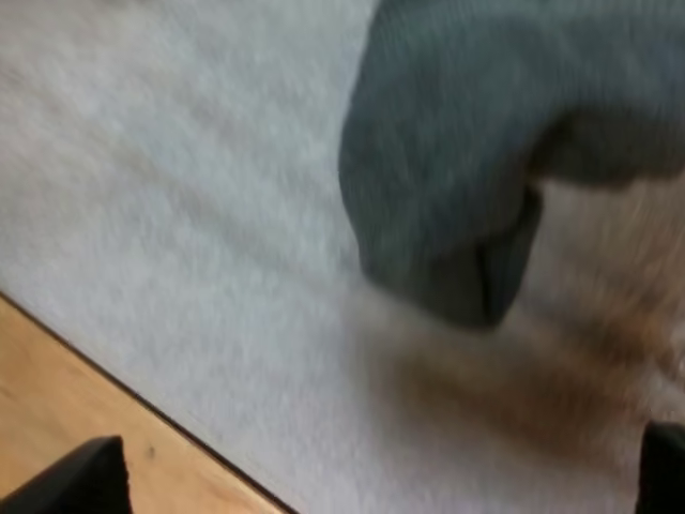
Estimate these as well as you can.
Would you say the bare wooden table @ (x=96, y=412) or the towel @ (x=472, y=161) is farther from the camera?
bare wooden table

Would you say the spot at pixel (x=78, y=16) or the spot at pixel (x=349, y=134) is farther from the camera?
spot at pixel (x=78, y=16)

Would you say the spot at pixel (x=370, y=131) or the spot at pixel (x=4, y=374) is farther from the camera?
spot at pixel (x=4, y=374)

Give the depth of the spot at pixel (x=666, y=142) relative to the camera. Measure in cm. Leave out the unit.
29.5

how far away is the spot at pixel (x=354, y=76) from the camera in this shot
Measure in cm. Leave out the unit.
33.6

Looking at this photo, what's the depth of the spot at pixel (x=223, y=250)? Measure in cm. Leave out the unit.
34.3

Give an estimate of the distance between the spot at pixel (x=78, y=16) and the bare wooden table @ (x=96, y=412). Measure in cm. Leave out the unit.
22.0

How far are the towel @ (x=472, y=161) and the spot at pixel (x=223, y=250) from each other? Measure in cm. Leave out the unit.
13.9

